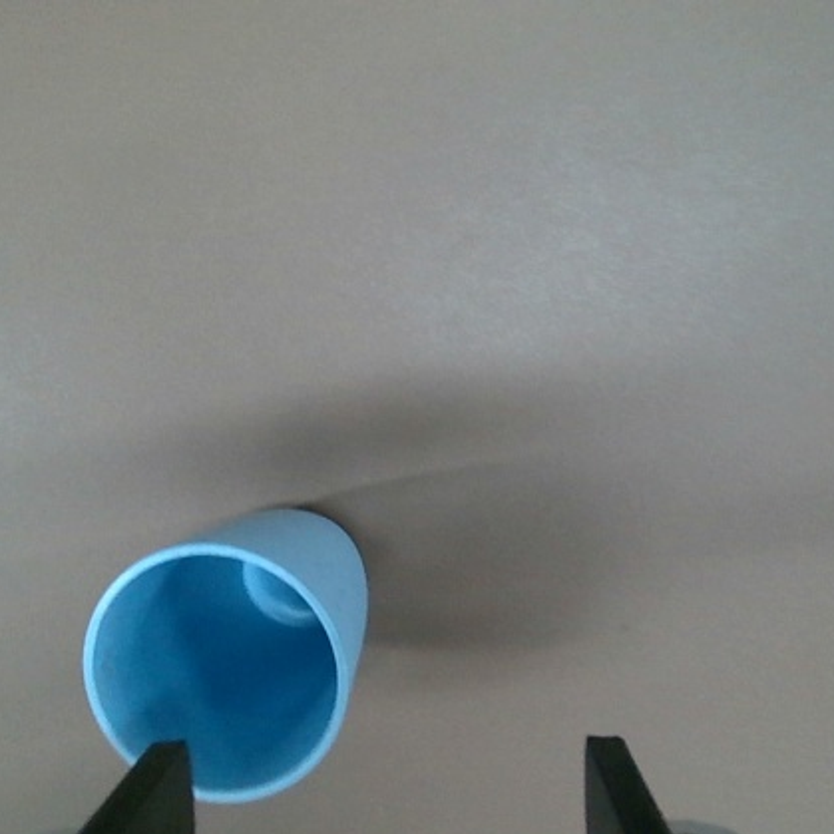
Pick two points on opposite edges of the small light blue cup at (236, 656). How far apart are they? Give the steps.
Physical size ~ 7.9 cm
Opposite edges: (188, 541), (290, 785)
Size in pixels = sqrt((290 - 188)**2 + (785 - 541)**2) = 264 px
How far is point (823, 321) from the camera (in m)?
0.292
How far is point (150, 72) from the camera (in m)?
0.291
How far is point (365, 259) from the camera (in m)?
0.299
